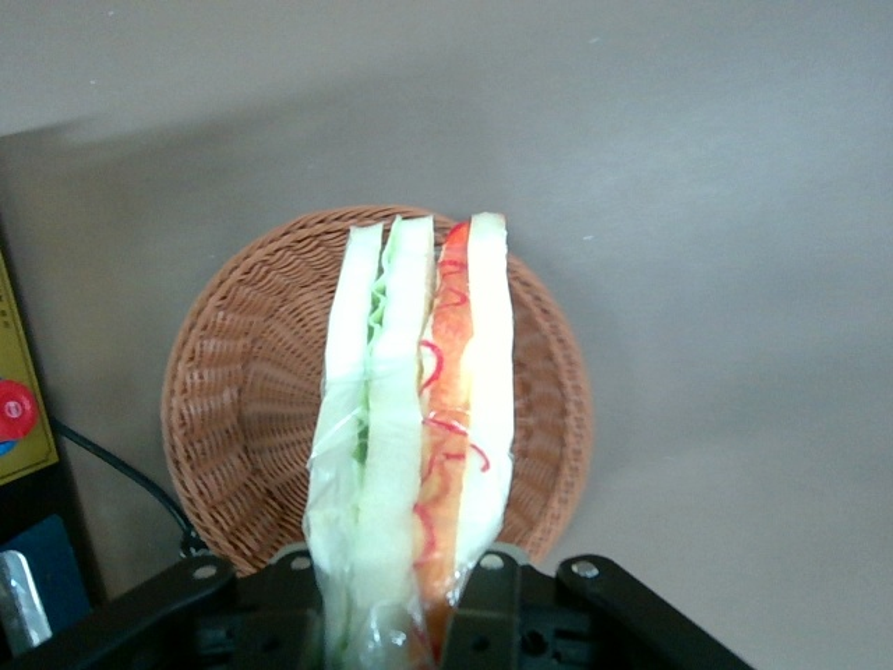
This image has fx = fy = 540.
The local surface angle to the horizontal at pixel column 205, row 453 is 60 degrees.
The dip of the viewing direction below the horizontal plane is 85 degrees.
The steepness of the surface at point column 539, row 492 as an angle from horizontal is 63 degrees.
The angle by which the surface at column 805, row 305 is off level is 0 degrees.
